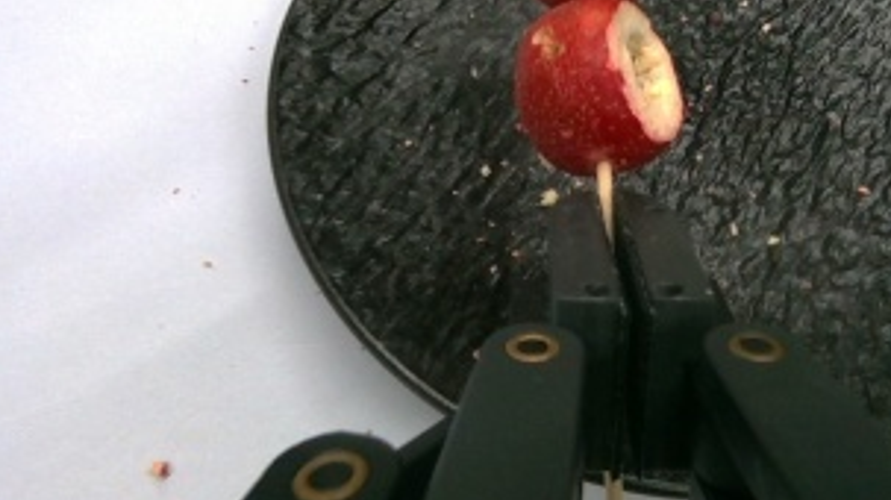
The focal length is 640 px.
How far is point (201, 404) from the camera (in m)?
0.145
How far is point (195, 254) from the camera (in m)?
0.160
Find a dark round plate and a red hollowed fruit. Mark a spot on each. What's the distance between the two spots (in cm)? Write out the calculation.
Dark round plate: pixel (851, 175), depth ≈ 17.9 cm
Red hollowed fruit: pixel (598, 98), depth ≈ 9.1 cm
Difference in the image plane ≈ 7.9 cm
Depth difference = 17.9 - 9.1 = 8.8 cm
Distance = √(difference in the image plane² + depth difference²) = √(7.9² + 8.8²) = 11.8 cm
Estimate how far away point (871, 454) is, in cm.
5.5
